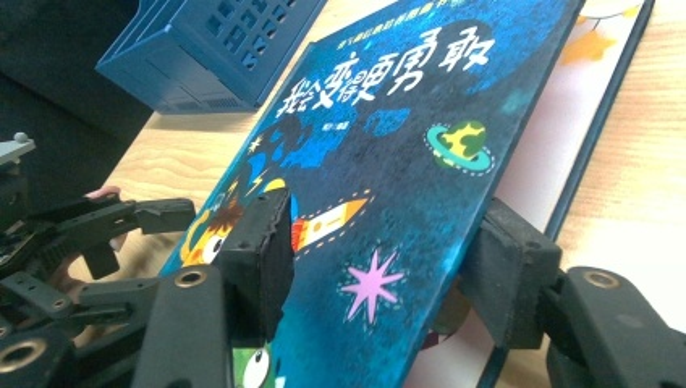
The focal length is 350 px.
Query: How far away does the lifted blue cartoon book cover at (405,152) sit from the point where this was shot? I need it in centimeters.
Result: Close to 11.0 centimeters.
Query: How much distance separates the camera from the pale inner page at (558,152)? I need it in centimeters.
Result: Close to 13.1 centimeters.
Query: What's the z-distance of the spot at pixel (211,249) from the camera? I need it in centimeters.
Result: 20.2 centimeters or so.
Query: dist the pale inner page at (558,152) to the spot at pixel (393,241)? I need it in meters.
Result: Close to 0.085 meters.
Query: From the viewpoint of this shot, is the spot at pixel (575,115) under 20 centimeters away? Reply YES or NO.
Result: YES
